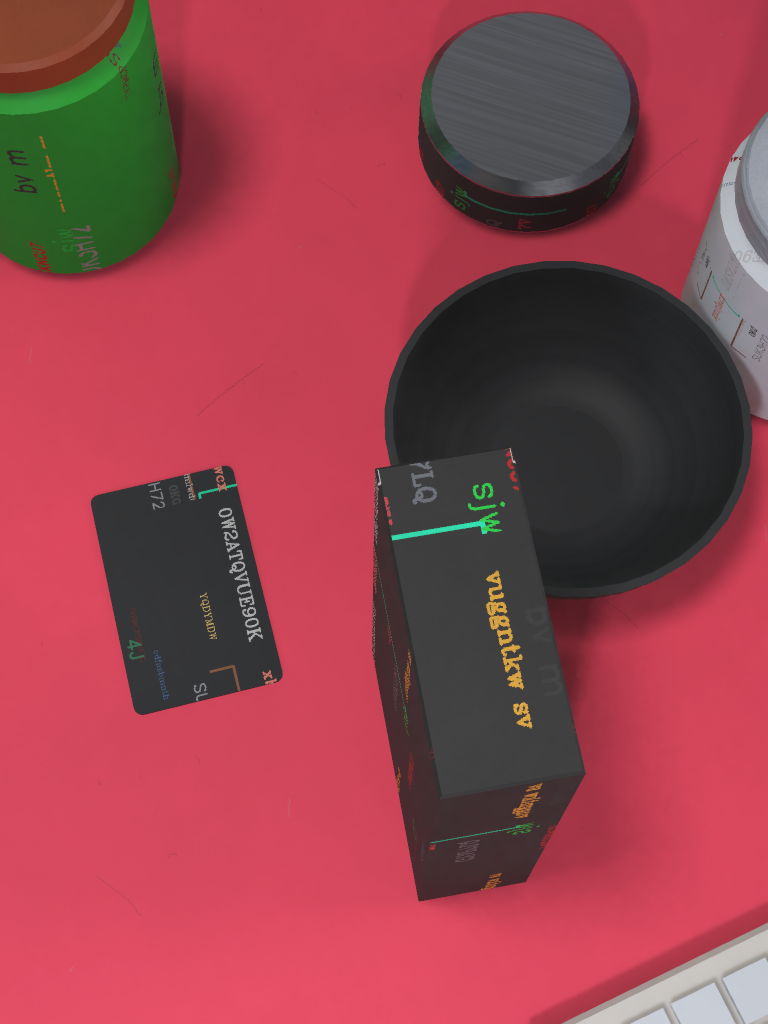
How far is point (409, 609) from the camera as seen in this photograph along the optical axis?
439 millimetres

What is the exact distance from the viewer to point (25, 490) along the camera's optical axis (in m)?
0.633

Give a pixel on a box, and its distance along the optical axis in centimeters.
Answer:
(468,673), 43.3 centimeters

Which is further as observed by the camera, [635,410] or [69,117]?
[635,410]

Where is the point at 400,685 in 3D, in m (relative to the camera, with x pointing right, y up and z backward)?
(0.005, -0.050, -0.493)

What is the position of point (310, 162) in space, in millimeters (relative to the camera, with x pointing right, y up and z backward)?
(-30, 141, -686)

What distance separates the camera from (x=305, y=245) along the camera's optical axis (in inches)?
26.44

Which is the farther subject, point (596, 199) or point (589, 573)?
point (596, 199)

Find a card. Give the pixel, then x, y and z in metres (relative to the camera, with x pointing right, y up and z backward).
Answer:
(185,590), at (-0.072, -0.028, -0.618)

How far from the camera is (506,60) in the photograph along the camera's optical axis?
26.08 inches

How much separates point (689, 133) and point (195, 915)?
36.5 cm

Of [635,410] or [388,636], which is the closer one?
[388,636]

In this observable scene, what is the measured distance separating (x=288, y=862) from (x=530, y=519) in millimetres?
152

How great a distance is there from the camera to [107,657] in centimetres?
61.0

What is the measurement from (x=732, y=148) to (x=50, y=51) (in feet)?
0.941

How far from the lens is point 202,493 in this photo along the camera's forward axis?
2.074ft

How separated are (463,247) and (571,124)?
2.48 inches

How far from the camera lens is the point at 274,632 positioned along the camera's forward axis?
614mm

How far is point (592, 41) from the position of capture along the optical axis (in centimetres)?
66.6
